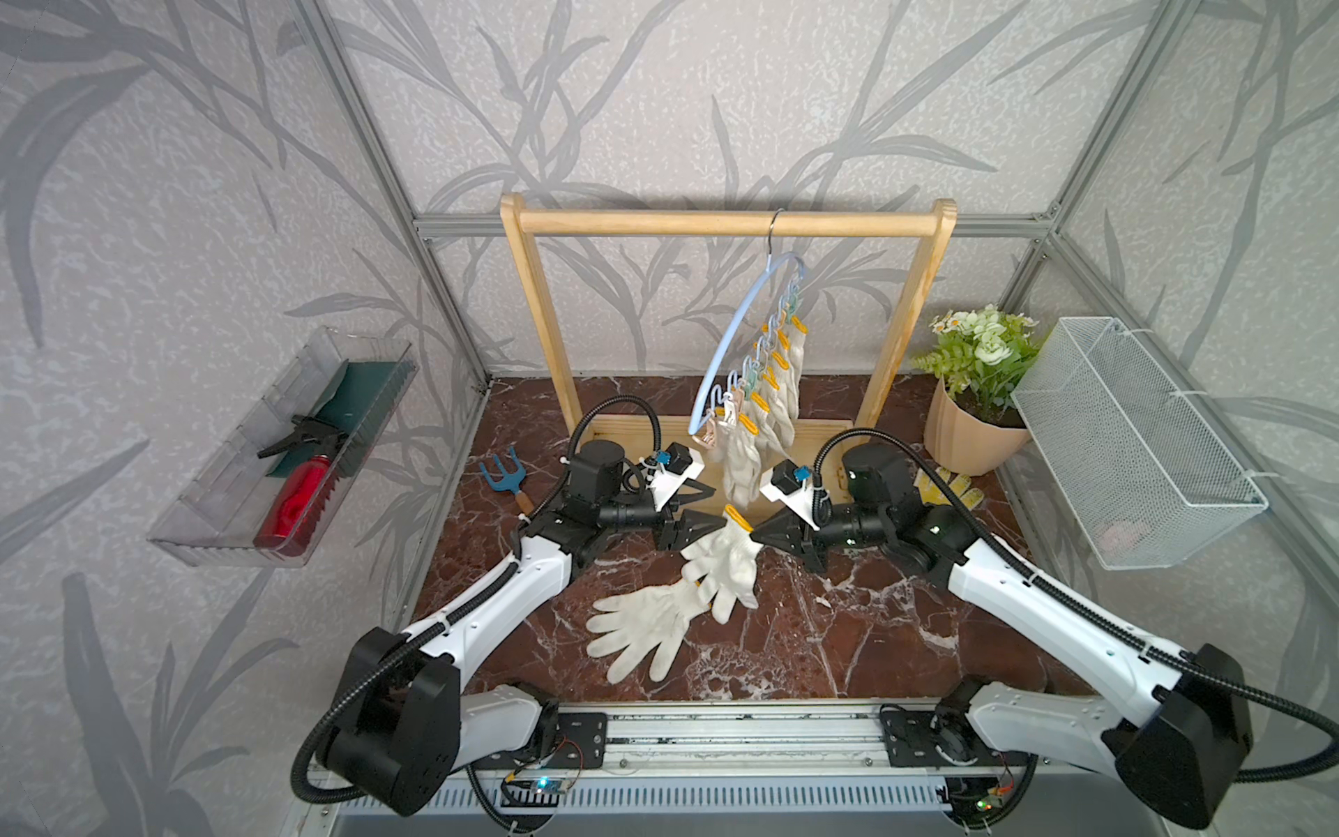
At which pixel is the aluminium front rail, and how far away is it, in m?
(723, 742), 0.764 m
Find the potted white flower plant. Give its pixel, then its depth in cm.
(973, 425), 90.9 cm
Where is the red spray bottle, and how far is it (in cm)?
(293, 518), 57.4 cm
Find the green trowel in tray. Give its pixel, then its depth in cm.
(358, 382), 78.6 cm
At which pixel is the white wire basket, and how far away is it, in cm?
(1138, 469), 64.8 cm
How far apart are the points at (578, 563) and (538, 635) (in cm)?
33.1
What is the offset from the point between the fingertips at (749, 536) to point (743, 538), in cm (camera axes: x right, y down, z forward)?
-0.7, 0.6, 0.9
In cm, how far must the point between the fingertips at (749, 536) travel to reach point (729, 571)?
7.5
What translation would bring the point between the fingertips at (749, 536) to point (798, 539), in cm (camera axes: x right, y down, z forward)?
5.9, -0.7, -5.3
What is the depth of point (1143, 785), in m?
0.43
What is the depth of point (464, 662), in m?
0.44
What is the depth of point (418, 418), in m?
1.02
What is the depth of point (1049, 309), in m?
1.01
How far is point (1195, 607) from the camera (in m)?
0.71
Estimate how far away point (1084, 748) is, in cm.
49.8
